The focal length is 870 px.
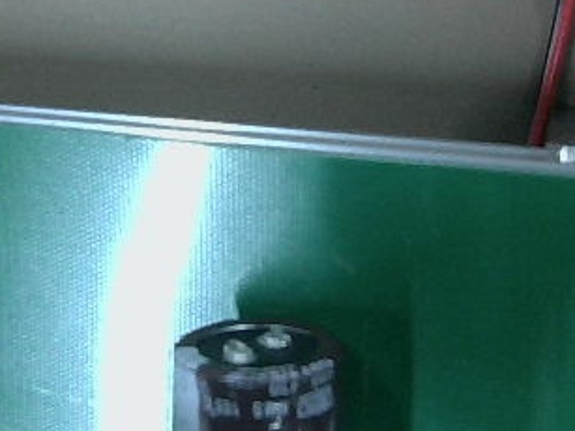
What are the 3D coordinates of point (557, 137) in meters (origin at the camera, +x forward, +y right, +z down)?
(0.206, 0.064, -0.018)

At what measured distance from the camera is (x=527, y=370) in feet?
0.524

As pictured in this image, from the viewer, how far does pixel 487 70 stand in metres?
0.212

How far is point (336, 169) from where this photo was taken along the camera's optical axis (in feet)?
0.530

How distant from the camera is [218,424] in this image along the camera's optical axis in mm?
146

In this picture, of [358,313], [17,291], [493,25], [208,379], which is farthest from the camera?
[493,25]

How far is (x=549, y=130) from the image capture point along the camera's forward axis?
0.682 ft

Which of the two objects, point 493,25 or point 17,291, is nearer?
point 17,291

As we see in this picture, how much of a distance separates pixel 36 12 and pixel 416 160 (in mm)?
139

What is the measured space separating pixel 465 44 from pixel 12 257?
0.118m

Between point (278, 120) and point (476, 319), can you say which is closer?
point (476, 319)

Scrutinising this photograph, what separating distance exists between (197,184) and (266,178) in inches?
0.57

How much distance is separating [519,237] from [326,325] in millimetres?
40

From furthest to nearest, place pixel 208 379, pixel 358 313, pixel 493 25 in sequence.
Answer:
1. pixel 493 25
2. pixel 358 313
3. pixel 208 379

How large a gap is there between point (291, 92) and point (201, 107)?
26 mm

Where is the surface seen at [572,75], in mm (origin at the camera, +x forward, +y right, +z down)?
(206, 68, -33)

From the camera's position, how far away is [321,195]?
6.43 inches

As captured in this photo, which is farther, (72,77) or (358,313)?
(72,77)

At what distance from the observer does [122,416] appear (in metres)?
0.185

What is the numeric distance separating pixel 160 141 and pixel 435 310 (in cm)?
6.2

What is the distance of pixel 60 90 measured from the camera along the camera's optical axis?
246 mm

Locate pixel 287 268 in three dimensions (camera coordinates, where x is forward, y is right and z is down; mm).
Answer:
(168, 0, 10)

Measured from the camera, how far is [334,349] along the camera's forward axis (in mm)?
155
